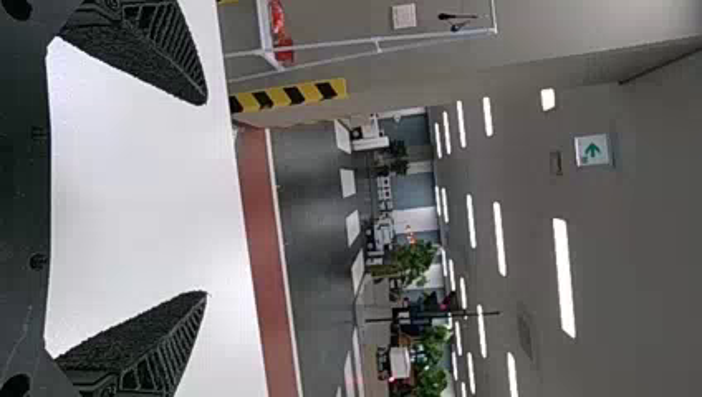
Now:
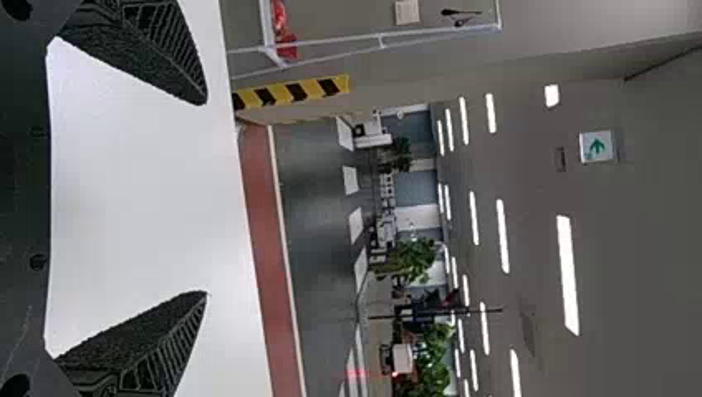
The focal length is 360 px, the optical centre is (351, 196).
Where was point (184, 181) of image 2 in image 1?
[182, 185]
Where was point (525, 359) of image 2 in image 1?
[522, 362]
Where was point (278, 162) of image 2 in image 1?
[276, 165]
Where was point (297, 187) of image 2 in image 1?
[294, 189]
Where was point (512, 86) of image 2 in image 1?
[508, 90]
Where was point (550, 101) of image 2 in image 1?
[546, 105]
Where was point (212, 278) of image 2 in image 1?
[212, 278]
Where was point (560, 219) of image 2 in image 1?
[556, 222]
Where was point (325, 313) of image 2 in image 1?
[322, 316]
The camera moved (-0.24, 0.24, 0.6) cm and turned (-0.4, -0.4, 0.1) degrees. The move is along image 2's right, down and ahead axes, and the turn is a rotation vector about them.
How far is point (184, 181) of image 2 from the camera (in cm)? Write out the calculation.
In image 1: (182, 185)
Lens distortion: small
Corrected for the turn = (182, 185) rotated by (0.4, 0.4, -0.1) degrees = (185, 183)
Parallax in y = 183 - 181 = 2 px, too small to triangulate
Depth ≈ 37.5 cm
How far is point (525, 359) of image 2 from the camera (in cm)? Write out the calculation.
In image 1: (522, 362)
Lens distortion: small
Corrected for the turn = (522, 362) rotated by (0.4, 0.4, -0.1) degrees = (525, 359)
Parallax in x = 525 - 525 = 0 px, too small to triangulate
Depth ≈ 560.8 cm
